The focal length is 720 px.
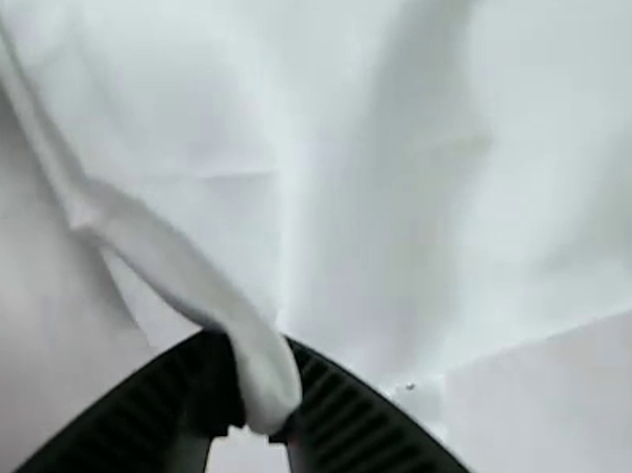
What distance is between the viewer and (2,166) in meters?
0.166

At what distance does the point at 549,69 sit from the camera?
16.7 cm

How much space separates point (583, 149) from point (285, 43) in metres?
0.074

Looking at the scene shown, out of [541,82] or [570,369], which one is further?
[570,369]

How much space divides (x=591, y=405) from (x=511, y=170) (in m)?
0.087

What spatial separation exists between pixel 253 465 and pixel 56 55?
13.3 centimetres

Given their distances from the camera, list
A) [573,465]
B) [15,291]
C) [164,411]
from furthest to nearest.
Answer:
[573,465] → [15,291] → [164,411]

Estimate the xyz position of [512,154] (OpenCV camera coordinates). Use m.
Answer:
(0.046, -0.019, 0.171)

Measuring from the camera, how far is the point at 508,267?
0.589 ft

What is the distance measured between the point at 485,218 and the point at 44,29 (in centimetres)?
10.7

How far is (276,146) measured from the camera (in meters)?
0.163

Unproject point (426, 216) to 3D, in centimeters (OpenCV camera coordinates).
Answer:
(2.6, -0.5, 17.3)

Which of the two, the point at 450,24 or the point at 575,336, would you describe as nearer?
the point at 450,24

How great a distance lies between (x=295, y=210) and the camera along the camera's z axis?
0.554ft

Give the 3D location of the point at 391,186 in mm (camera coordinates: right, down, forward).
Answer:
(18, -12, 171)

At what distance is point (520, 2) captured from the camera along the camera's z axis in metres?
0.160

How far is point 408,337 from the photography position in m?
0.182

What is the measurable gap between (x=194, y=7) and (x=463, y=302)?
9.4 cm

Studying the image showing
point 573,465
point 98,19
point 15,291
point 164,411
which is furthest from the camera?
point 573,465

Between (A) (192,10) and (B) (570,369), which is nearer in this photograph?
(A) (192,10)

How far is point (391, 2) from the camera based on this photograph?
157mm

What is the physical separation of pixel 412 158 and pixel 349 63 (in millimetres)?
27

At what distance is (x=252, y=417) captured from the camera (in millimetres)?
126
